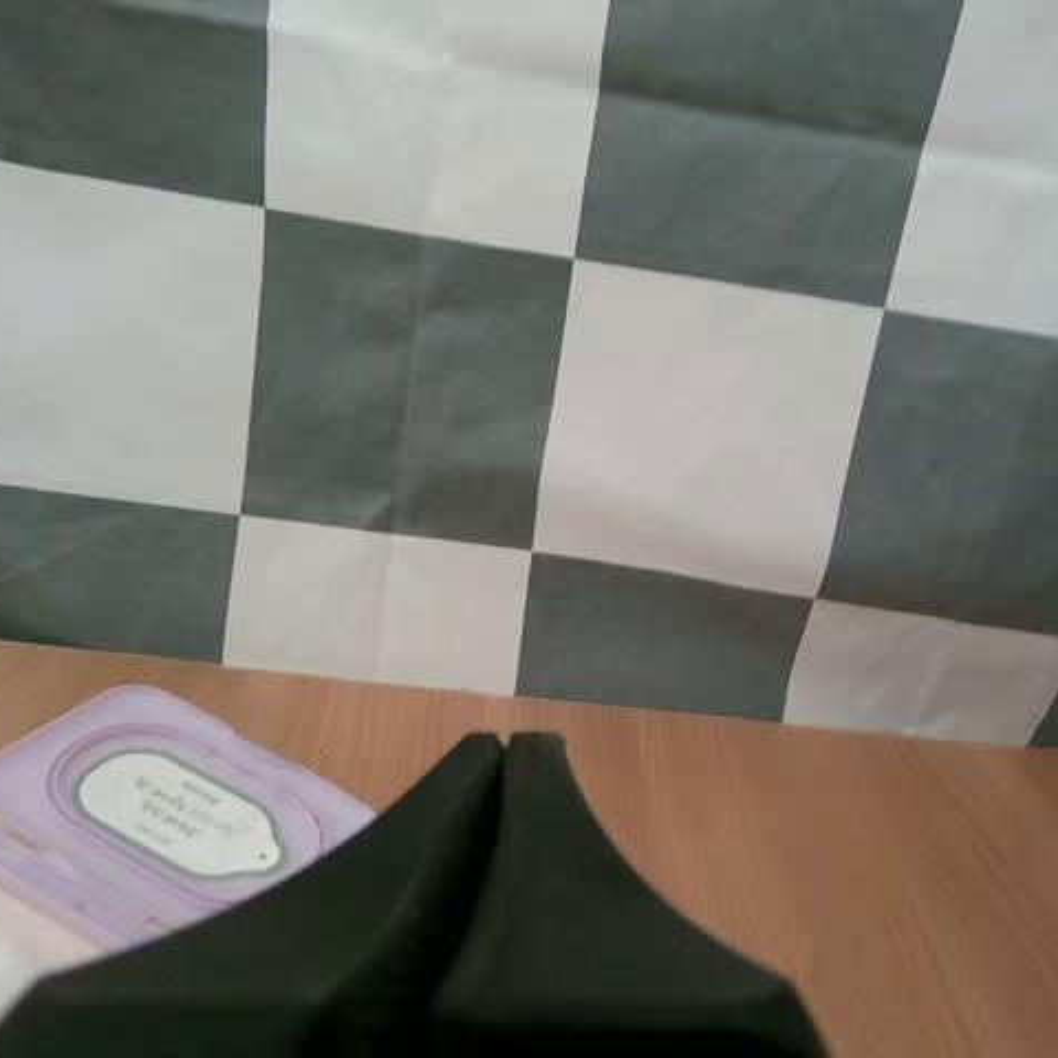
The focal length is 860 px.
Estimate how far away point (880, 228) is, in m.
0.41
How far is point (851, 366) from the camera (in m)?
0.43
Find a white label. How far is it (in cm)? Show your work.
Position in the image: (148, 799)
Edges: (91, 771), (276, 863)
Size in pixels = √((276 − 91)² + (863 − 771)²) = 207 px
Physical size ≈ 6.6 cm
Depth = focal length × physical size ÷ size in pixels = 860 × 6.6 ÷ 207 = 27.4 cm
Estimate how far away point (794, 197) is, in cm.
41.0
